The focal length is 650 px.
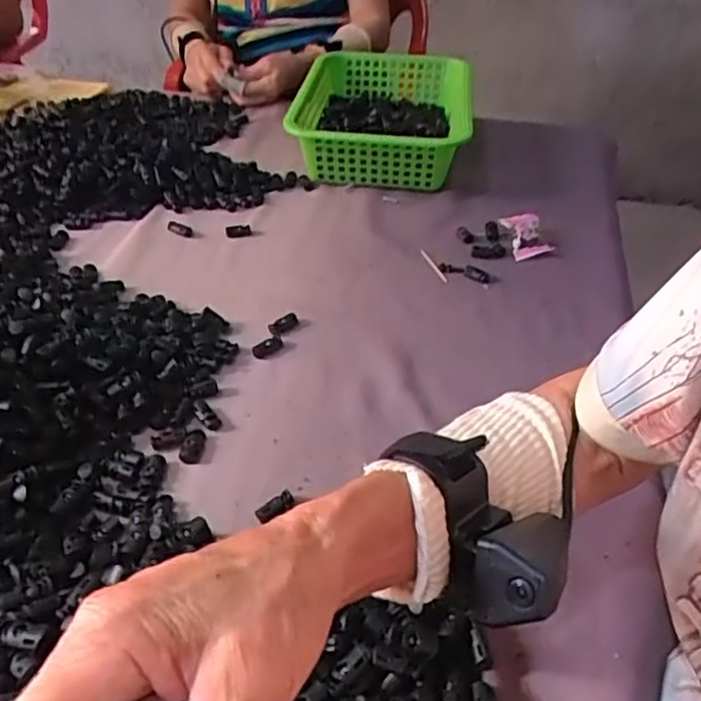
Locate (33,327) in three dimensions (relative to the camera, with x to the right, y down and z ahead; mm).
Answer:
(-243, -17, 497)

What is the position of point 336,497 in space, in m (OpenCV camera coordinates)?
(-0.005, 0.054, 0.239)

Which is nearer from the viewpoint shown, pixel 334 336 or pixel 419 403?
pixel 419 403

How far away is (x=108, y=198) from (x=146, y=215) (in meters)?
0.06

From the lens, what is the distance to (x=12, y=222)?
0.71 metres

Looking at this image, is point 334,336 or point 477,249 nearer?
point 334,336

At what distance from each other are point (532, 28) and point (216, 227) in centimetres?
109.5

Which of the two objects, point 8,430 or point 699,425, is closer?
point 699,425

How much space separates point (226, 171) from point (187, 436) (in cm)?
41.9

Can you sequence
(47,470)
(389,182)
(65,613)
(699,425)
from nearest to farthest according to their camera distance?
(699,425)
(65,613)
(47,470)
(389,182)

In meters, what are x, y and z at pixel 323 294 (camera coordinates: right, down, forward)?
(-0.026, -0.055, 0.645)

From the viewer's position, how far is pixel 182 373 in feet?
1.75

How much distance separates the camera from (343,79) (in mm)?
970

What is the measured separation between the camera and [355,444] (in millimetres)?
499

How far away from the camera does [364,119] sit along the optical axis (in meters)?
0.85

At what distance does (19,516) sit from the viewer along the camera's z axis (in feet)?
1.37

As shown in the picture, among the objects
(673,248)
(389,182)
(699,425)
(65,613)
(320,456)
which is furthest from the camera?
(673,248)

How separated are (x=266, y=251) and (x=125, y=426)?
11.51 inches

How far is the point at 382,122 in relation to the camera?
852mm

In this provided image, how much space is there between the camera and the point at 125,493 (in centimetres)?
45.3

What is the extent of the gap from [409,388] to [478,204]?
1.141ft

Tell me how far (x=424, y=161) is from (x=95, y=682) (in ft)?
2.29

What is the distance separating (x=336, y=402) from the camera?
1.736ft
